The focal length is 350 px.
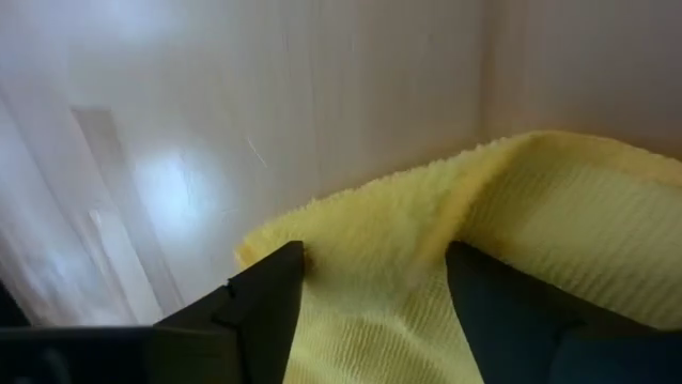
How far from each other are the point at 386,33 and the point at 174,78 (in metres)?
0.078

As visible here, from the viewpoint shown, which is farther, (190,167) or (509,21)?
(190,167)

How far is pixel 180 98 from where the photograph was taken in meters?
0.126

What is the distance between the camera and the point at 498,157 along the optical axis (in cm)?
8.6

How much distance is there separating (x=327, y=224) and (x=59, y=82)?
0.133m

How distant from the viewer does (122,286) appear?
8.00 inches

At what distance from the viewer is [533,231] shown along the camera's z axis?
0.088m

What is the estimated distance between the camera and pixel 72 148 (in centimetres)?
16.3

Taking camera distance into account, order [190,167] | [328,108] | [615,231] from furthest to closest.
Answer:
[190,167]
[328,108]
[615,231]

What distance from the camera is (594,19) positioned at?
0.074 metres

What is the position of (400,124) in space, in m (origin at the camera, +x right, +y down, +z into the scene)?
(0.017, -0.019, 0.100)

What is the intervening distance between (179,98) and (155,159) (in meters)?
0.033

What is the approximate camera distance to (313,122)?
110mm

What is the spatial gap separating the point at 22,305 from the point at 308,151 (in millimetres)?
319

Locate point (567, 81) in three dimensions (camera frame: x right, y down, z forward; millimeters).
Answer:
(53, -26, 81)

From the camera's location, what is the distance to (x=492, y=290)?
0.255 ft

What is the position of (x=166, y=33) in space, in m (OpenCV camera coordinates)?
(-0.059, -0.053, 0.116)

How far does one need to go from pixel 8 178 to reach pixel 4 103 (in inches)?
2.13

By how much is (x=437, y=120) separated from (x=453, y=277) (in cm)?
4.5

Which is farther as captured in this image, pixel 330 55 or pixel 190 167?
pixel 190 167

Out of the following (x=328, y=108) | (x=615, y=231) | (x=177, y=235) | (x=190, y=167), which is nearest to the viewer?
(x=615, y=231)

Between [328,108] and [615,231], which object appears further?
[328,108]

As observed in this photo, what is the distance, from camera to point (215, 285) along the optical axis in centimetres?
16.7
